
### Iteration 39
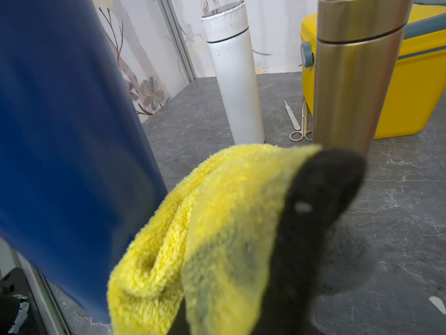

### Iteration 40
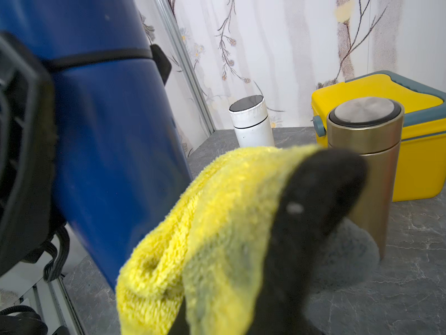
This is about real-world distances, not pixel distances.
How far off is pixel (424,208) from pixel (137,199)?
From pixel (137,199) to pixel (424,208) it is 17.6 inches.
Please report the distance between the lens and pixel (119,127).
The depth of pixel (119,127) is 2.9 inches.
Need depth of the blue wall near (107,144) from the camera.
The camera sees the blue wall near (107,144) at a depth of 2.8 inches.
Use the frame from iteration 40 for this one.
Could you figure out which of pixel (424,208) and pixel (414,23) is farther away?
Given pixel (424,208) and pixel (414,23), the farther one from the lens is pixel (414,23).
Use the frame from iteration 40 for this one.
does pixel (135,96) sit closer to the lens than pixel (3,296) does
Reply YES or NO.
YES
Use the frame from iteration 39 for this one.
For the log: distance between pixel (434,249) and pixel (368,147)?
Pixel (434,249) and pixel (368,147) are 4.6 inches apart.
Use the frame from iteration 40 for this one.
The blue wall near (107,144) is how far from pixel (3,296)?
Measured point to point, pixel (3,296) and the blue wall near (107,144) are 28.0 inches apart.
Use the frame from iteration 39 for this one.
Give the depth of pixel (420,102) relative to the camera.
The camera is separated from pixel (420,102) by 10.8 inches.
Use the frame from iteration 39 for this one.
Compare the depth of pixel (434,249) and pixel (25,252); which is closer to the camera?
Comparing how far pixel (434,249) and pixel (25,252) are from the camera, the nearer is pixel (25,252).
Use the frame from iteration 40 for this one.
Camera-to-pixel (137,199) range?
Seen from the camera, pixel (137,199) lies at a depth of 3.3 inches.
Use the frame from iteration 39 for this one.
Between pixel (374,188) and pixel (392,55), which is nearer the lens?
Of pixel (392,55) and pixel (374,188), the lower depth value goes to pixel (392,55).
